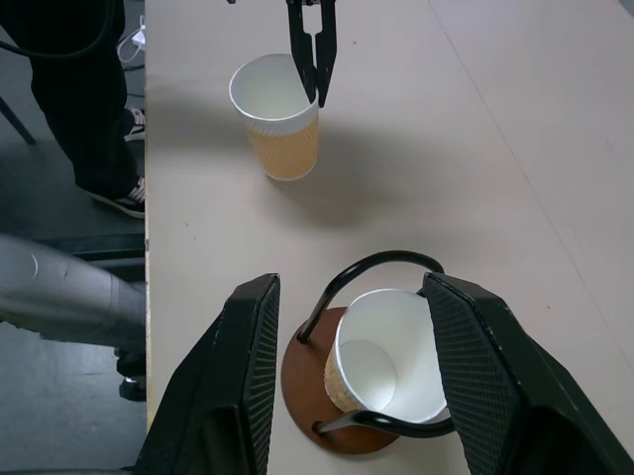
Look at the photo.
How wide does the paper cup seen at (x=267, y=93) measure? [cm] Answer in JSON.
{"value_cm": 6.0}
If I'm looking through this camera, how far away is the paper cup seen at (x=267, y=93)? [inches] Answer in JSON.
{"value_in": 13.1}
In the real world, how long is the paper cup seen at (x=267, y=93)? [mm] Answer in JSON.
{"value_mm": 108}
